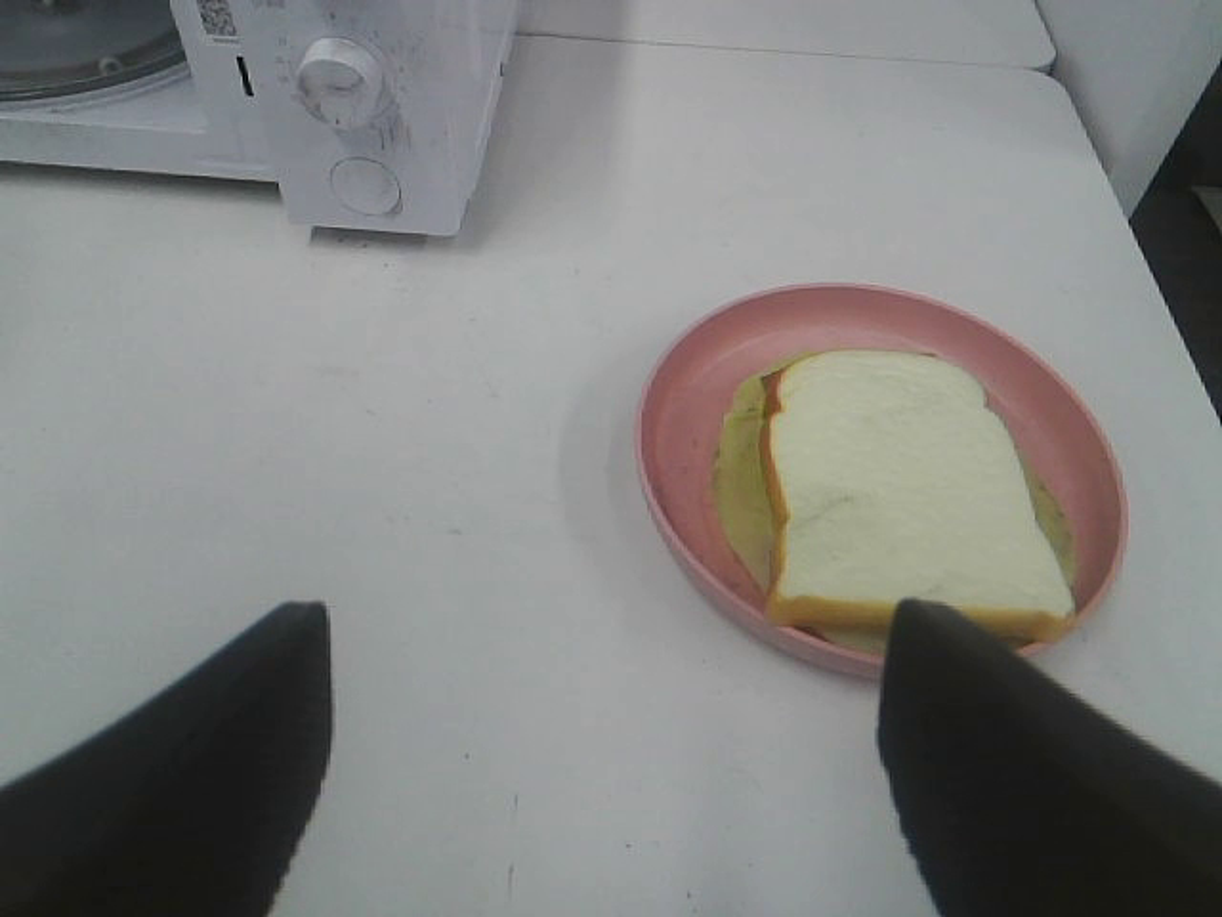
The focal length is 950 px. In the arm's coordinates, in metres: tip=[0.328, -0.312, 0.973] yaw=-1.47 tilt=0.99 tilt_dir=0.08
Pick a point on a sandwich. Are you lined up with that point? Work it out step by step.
Sandwich: pixel (909, 486)
Spot straight below the gripper: below the picture
Error right in the picture ≈ 0.130 m
Error up in the picture ≈ 0.156 m
Picture right, in the arm's axes = (cos(yaw), sin(yaw)) = (cos(-1.47), sin(-1.47)) = (0.101, -0.995)
Picture up, in the arm's axes = (-sin(yaw), cos(yaw)) = (0.995, 0.101)
Move = error right × picture right + error up × picture up = 0.130 × (0.101, -0.995) + 0.156 × (0.995, 0.101) = (0.168, -0.114) m
New position = tip + move = (0.328, -0.312) + (0.168, -0.114) = (0.496, -0.426) m
Length of the move = √(0.168² + (-0.114)²) = 0.203 m
Lined up (within 0.02 m)? 0.203 ≥ 0.02, so no
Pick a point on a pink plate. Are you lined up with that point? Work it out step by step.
Pink plate: pixel (669, 413)
Spot straight below the gripper: below the picture
Error right in the picture ≈ 0.043 m
Error up in the picture ≈ 0.222 m
Picture right, in the arm's axes = (cos(yaw), sin(yaw)) = (cos(-1.47), sin(-1.47)) = (0.101, -0.995)
Picture up, in the arm's axes = (-sin(yaw), cos(yaw)) = (0.995, 0.101)
Move = error right × picture right + error up × picture up = 0.043 × (0.101, -0.995) + 0.222 × (0.995, 0.101) = (0.225, -0.020) m
New position = tip + move = (0.328, -0.312) + (0.225, -0.020) = (0.553, -0.332) m
Length of the move = √(0.225² + (-0.020)²) = 0.226 m
Lined up (within 0.02 m)? 0.226 ≥ 0.02, so no
